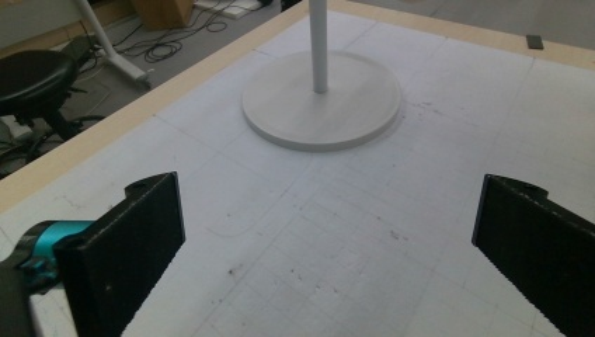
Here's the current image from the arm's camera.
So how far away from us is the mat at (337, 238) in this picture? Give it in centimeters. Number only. 27
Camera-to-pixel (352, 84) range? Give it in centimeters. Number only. 41
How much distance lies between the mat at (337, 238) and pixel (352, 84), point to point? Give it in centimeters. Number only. 22
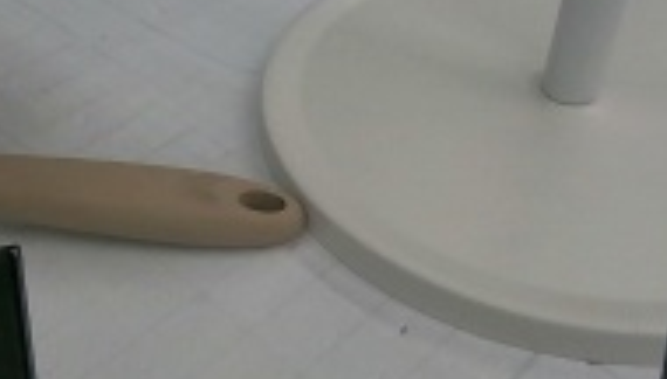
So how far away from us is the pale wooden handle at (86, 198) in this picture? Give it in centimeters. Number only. 21
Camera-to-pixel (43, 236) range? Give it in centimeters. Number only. 22
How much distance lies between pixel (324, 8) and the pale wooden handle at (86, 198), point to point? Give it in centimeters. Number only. 13
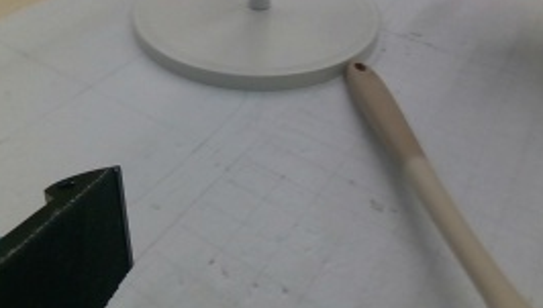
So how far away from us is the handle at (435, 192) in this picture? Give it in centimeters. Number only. 23
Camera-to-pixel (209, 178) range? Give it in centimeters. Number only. 26
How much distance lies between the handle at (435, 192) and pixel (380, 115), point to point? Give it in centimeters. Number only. 7
